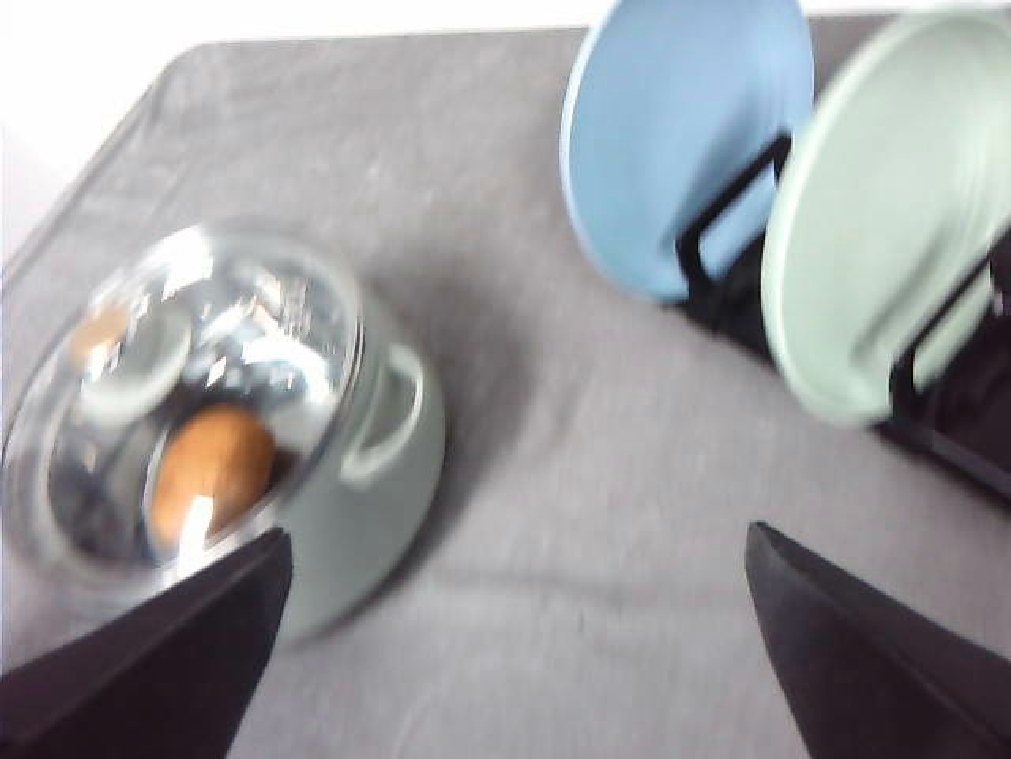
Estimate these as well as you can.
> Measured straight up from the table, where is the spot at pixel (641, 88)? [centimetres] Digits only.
14.2
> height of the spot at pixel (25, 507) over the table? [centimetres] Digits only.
12.6
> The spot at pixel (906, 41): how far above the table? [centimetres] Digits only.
19.1
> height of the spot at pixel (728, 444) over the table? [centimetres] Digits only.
0.0
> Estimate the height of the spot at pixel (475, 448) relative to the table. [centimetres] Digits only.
0.0
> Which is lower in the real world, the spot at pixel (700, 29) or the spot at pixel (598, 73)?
spot at pixel (700, 29)
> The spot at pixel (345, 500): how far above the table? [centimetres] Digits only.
10.2
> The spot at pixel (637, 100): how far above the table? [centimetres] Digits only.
13.8
